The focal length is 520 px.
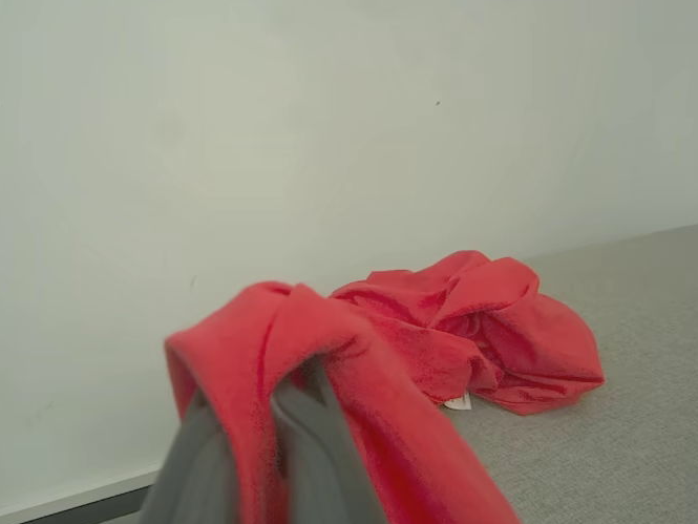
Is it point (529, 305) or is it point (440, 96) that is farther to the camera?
point (440, 96)

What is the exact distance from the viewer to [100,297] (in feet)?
1.968

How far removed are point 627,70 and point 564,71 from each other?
120 millimetres

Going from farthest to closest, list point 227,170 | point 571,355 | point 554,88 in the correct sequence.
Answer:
point 554,88 → point 227,170 → point 571,355

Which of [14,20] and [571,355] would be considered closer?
[571,355]

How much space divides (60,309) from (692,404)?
2.039 ft

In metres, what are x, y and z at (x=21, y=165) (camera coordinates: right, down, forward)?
(-0.355, -0.107, 0.528)

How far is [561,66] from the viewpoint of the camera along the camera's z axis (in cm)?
77.8

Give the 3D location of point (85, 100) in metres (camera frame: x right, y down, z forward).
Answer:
(-0.284, -0.176, 0.540)

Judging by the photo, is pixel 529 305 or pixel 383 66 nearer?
pixel 529 305

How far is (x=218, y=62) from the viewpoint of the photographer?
590 mm

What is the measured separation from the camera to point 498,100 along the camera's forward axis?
753mm

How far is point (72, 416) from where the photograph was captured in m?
0.626

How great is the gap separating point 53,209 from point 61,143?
0.074 metres

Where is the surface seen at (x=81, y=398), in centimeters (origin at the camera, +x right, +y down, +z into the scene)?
(-35.2, 17.8, 62.4)

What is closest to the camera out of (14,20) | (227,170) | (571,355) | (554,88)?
(571,355)

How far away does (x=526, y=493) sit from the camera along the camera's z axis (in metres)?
0.299

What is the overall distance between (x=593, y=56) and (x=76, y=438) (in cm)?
90.1

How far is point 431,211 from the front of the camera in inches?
30.27

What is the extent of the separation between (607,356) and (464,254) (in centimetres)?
13.3

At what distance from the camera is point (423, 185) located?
0.749m

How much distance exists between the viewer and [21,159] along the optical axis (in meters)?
0.526

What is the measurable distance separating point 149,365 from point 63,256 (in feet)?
0.597
